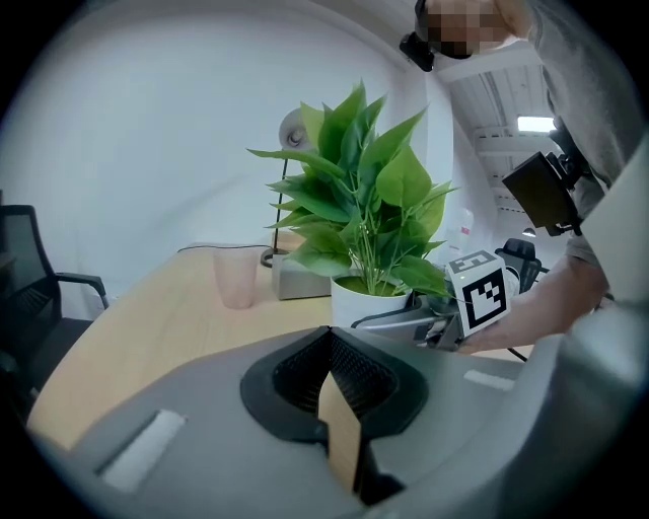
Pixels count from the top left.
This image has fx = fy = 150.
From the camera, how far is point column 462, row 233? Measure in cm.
About 113.6 cm
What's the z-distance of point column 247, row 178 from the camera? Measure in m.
About 0.628 m
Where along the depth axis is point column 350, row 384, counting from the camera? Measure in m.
About 0.079 m
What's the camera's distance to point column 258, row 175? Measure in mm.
About 645 mm
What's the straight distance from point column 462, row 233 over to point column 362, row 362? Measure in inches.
About 65.6 in
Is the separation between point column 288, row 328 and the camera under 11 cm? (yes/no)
No
